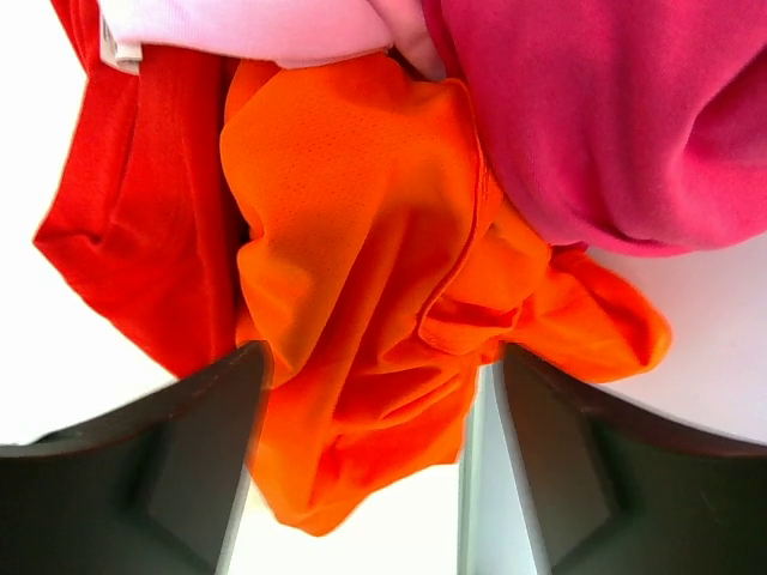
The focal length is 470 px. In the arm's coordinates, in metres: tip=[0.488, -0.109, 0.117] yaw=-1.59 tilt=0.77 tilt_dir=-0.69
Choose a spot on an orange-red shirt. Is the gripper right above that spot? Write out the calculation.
Orange-red shirt: pixel (361, 265)
Where the gripper would land: (354, 334)
Error right in the picture ≈ 0.000 m
Error up in the picture ≈ 0.025 m
Picture right, in the arm's axes = (cos(yaw), sin(yaw)) = (cos(-1.59), sin(-1.59)) = (-0.019, -1.000)
Picture up, in the arm's axes = (-sin(yaw), cos(yaw)) = (1.000, -0.019)
Move = error right × picture right + error up × picture up = 0.000 × (-0.019, -1.000) + 0.025 × (1.000, -0.019) = (0.025, 0.000) m
Target = tip + move = (0.488, -0.109) + (0.025, 0.000) = (0.513, -0.109) m
Distance to move = √(0.025² + 0.000²) = 0.025 m
Lined up (within 0.02 m)? 0.025 ≥ 0.02, so no
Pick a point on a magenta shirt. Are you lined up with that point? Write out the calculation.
Magenta shirt: pixel (623, 108)
Where the gripper would land: (354, 334)
Error right in the picture ≈ 0.036 m
Error up in the picture ≈ 0.070 m
Picture right, in the arm's axes = (cos(yaw), sin(yaw)) = (cos(-1.59), sin(-1.59)) = (-0.019, -1.000)
Picture up, in the arm's axes = (-sin(yaw), cos(yaw)) = (1.000, -0.019)
Move = error right × picture right + error up × picture up = 0.036 × (-0.019, -1.000) + 0.070 × (1.000, -0.019) = (0.069, -0.037) m
Target = tip + move = (0.488, -0.109) + (0.069, -0.037) = (0.557, -0.146) m
Distance to move = √(0.069² + (-0.037)²) = 0.078 m
Lined up (within 0.02 m)? 0.078 ≥ 0.02, so no
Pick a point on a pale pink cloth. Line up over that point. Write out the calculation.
Pale pink cloth: pixel (265, 24)
Where the gripper would land: (354, 334)
Error right in the picture ≈ -0.027 m
Error up in the picture ≈ 0.092 m
Picture right, in the arm's axes = (cos(yaw), sin(yaw)) = (cos(-1.59), sin(-1.59)) = (-0.019, -1.000)
Picture up, in the arm's axes = (-sin(yaw), cos(yaw)) = (1.000, -0.019)
Move = error right × picture right + error up × picture up = -0.027 × (-0.019, -1.000) + 0.092 × (1.000, -0.019) = (0.093, 0.025) m
Target = tip + move = (0.488, -0.109) + (0.093, 0.025) = (0.581, -0.084) m
Distance to move = √(0.093² + 0.025²) = 0.096 m
Lined up to begin with (within 0.02 m)? 0.096 ≥ 0.02, so no
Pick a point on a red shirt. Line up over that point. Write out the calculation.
Red shirt: pixel (133, 204)
Where the gripper would land: (354, 334)
Error right in the picture ≈ -0.061 m
Error up in the picture ≈ 0.045 m
Picture right, in the arm's axes = (cos(yaw), sin(yaw)) = (cos(-1.59), sin(-1.59)) = (-0.019, -1.000)
Picture up, in the arm's axes = (-sin(yaw), cos(yaw)) = (1.000, -0.019)
Move = error right × picture right + error up × picture up = -0.061 × (-0.019, -1.000) + 0.045 × (1.000, -0.019) = (0.046, 0.060) m
Target = tip + move = (0.488, -0.109) + (0.046, 0.060) = (0.534, -0.049) m
Distance to move = √(0.046² + 0.060²) = 0.076 m
Lined up to begin with (within 0.02 m)? 0.076 ≥ 0.02, so no
